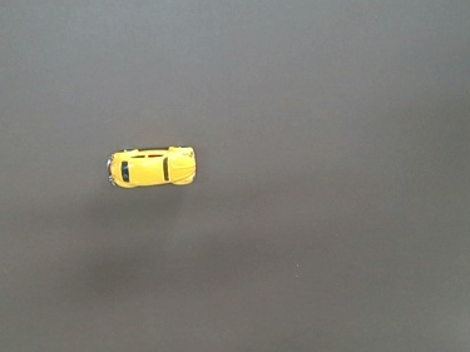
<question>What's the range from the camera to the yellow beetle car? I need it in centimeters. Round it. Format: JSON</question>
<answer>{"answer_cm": 59}</answer>
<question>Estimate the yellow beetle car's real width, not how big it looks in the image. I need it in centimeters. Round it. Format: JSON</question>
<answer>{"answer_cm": 4}</answer>
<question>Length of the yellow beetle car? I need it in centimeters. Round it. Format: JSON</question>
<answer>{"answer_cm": 11}</answer>
